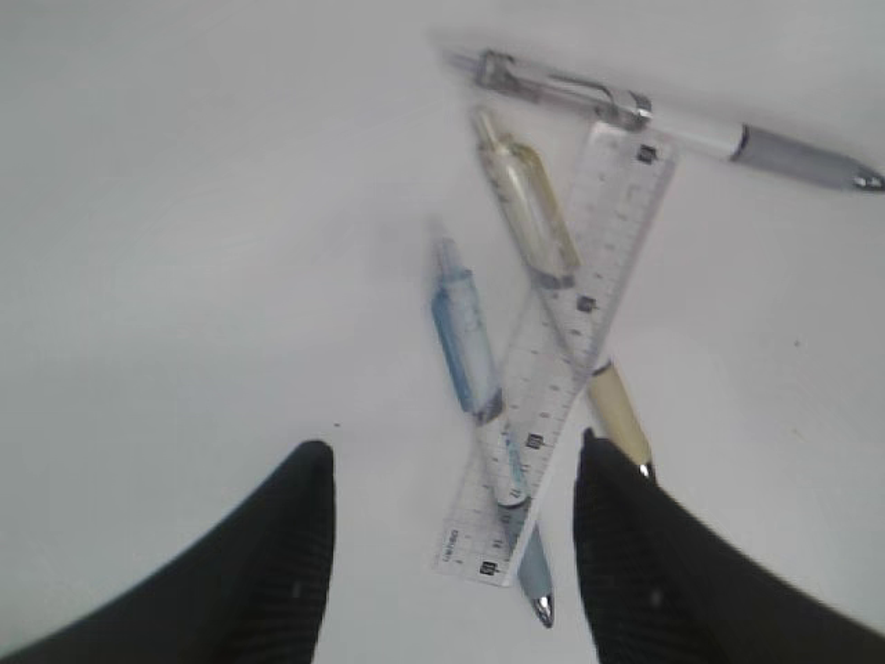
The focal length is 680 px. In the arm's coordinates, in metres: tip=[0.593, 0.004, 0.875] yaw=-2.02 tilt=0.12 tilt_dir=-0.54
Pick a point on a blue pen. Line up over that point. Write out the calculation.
Blue pen: pixel (466, 340)
Going straight down, the gripper lands at: (447, 327)
Gap right in the picture: about 0.006 m
Gap up in the picture: about -0.006 m
Picture right, in the arm's axes = (cos(yaw), sin(yaw)) = (cos(-2.02), sin(-2.02)) = (-0.434, -0.901)
Picture up, in the arm's axes = (-sin(yaw), cos(yaw)) = (0.901, -0.434)
Move = gap right * picture right + gap up * picture up = 0.006 * (-0.434, -0.901) + (-0.006) * (0.901, -0.434) = (-0.008, -0.003) m
Goal = tip + move = (0.593, 0.004) + (-0.008, -0.003) = (0.585, 0.001) m
Distance to move = sqrt((-0.008)^2 + (-0.003)^2) = 0.009 m
Already lined up (within 0.02 m)? 0.009 < 0.02, so yes
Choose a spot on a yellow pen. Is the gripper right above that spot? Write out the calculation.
Yellow pen: pixel (530, 208)
Going straight down, the gripper lands at: (447, 327)
Gap right in the picture: about 0.025 m
Gap up in the picture: about 0.039 m
Picture right, in the arm's axes = (cos(yaw), sin(yaw)) = (cos(-2.02), sin(-2.02)) = (-0.434, -0.901)
Picture up, in the arm's axes = (-sin(yaw), cos(yaw)) = (0.901, -0.434)
Move = gap right * picture right + gap up * picture up = 0.025 * (-0.434, -0.901) + 0.039 * (0.901, -0.434) = (0.024, -0.039) m
Goal = tip + move = (0.593, 0.004) + (0.024, -0.039) = (0.617, -0.035) m
Distance to move = sqrt(0.024^2 + (-0.039)^2) = 0.046 m
Lined up (within 0.02 m)? 0.046 >= 0.02, so no
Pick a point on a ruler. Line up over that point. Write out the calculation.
Ruler: pixel (567, 360)
Going straight down, the gripper lands at: (447, 327)
Gap right in the picture: about 0.041 m
Gap up in the picture: about -0.014 m
Picture right, in the arm's axes = (cos(yaw), sin(yaw)) = (cos(-2.02), sin(-2.02)) = (-0.434, -0.901)
Picture up, in the arm's axes = (-sin(yaw), cos(yaw)) = (0.901, -0.434)
Move = gap right * picture right + gap up * picture up = 0.041 * (-0.434, -0.901) + (-0.014) * (0.901, -0.434) = (-0.030, -0.031) m
Goal = tip + move = (0.593, 0.004) + (-0.030, -0.031) = (0.563, -0.027) m
Distance to move = sqrt((-0.030)^2 + (-0.031)^2) = 0.043 m
Already lined up (within 0.02 m)? 0.043 >= 0.02, so no
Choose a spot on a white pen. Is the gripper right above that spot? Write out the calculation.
White pen: pixel (665, 119)
Going straight down, the gripper lands at: (447, 327)
Gap right in the picture: about 0.066 m
Gap up in the picture: about 0.065 m
Picture right, in the arm's axes = (cos(yaw), sin(yaw)) = (cos(-2.02), sin(-2.02)) = (-0.434, -0.901)
Picture up, in the arm's axes = (-sin(yaw), cos(yaw)) = (0.901, -0.434)
Move = gap right * picture right + gap up * picture up = 0.066 * (-0.434, -0.901) + 0.065 * (0.901, -0.434) = (0.030, -0.088) m
Goal = tip + move = (0.593, 0.004) + (0.030, -0.088) = (0.623, -0.084) m
Distance to move = sqrt(0.030^2 + (-0.088)^2) = 0.093 m
Lined up (within 0.02 m)? 0.093 >= 0.02, so no
